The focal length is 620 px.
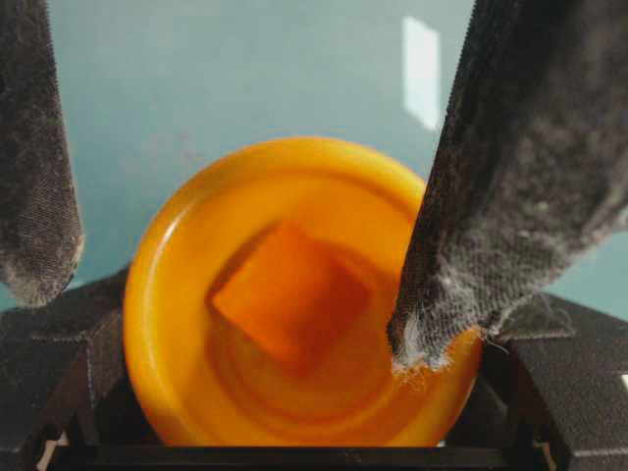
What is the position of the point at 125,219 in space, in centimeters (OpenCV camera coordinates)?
(-5.7, -0.4, 20.0)

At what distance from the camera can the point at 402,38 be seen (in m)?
0.223

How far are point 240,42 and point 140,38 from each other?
0.033 metres

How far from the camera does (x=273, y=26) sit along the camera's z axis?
0.216 metres

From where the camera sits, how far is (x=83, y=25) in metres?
0.207

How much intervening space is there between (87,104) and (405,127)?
0.107 metres

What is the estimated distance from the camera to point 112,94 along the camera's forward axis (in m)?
0.205

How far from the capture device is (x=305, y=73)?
215 mm

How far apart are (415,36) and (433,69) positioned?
13mm

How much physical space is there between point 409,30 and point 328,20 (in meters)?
0.030

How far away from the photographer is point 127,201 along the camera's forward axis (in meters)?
0.201

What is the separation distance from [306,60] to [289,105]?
18 mm

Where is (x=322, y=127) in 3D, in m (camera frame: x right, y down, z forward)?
(0.007, -0.036, 0.213)

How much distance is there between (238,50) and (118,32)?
0.040m

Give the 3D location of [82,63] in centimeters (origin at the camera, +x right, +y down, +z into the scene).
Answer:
(-7.3, -5.6, 20.6)

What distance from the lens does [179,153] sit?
0.672 ft

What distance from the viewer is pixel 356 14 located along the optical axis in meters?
0.221

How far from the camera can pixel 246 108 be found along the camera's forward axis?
210 millimetres
